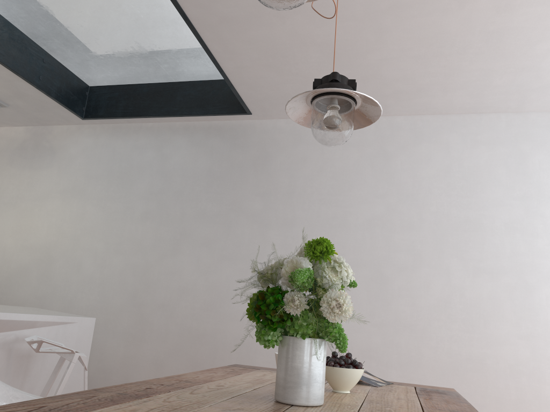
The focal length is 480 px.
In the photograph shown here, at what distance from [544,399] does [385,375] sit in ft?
3.05

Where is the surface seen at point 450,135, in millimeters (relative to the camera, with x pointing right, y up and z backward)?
(1253, 501, -3402)

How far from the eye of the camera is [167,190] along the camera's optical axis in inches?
152

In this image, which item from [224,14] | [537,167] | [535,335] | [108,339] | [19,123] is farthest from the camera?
[19,123]

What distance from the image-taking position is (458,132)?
3392 millimetres

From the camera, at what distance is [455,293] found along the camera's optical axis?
10.3 ft

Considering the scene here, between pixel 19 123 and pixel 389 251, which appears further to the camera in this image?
pixel 19 123

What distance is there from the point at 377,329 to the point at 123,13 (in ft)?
8.76

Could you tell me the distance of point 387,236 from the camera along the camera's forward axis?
131 inches

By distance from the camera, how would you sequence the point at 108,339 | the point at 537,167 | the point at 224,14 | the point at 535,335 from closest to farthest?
1. the point at 224,14
2. the point at 535,335
3. the point at 537,167
4. the point at 108,339

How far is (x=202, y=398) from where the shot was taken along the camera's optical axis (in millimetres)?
1186

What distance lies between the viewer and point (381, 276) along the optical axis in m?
3.27

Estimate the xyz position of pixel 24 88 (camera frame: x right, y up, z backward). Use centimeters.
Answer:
(-190, 89, -362)

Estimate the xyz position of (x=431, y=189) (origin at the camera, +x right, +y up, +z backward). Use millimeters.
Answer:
(1097, 119, -3338)

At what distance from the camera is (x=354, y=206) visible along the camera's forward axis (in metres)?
3.44

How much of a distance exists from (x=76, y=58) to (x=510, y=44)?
3054mm

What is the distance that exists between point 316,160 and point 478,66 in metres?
1.28

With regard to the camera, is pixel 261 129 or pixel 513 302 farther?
pixel 261 129

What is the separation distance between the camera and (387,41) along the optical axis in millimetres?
2646

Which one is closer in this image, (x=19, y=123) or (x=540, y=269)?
(x=540, y=269)

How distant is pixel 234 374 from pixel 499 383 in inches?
77.0

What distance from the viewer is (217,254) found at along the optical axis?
3.61 metres

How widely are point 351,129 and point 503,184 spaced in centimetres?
192
